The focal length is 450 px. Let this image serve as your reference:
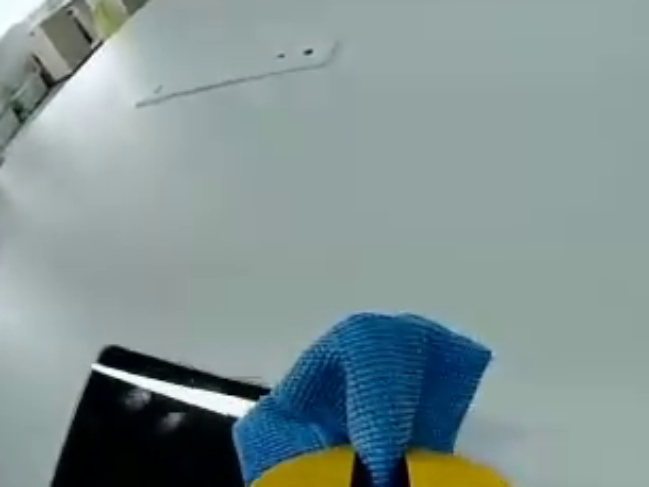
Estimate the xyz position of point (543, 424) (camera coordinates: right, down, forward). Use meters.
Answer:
(0.102, 0.085, 0.180)

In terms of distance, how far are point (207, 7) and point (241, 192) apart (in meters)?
0.593

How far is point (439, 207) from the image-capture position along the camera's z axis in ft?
0.912

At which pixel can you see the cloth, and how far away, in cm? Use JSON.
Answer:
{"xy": [367, 396], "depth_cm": 10.3}

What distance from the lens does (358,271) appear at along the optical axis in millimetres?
272

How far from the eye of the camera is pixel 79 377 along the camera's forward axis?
311 mm

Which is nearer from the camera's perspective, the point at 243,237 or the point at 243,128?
the point at 243,237

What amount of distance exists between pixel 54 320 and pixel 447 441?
39.1 cm

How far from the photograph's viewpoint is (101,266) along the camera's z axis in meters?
0.381

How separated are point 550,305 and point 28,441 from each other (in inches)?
15.90

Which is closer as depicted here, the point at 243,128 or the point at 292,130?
the point at 292,130

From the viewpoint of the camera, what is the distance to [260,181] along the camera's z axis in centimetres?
35.9

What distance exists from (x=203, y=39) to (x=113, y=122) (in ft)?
0.632

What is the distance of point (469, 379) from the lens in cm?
11.1

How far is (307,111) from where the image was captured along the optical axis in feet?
1.304

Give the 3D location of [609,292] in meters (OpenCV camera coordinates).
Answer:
(0.151, 0.026, 0.202)

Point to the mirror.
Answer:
[143,443]

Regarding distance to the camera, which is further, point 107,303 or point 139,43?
point 139,43

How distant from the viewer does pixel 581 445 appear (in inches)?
6.55
